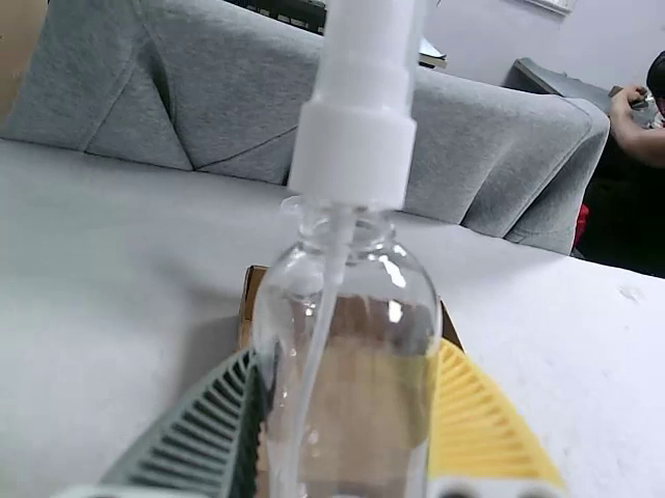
Prompt: how far away is the sofa at (x=156, y=93) from the camera in this shot
Response: about 38.0 centimeters

Prompt: Depth reading at point (x=224, y=371)?
Response: about 10.1 centimeters

Prompt: What's the camera depth reading for point (x=232, y=75)?
Response: about 36.6 centimeters

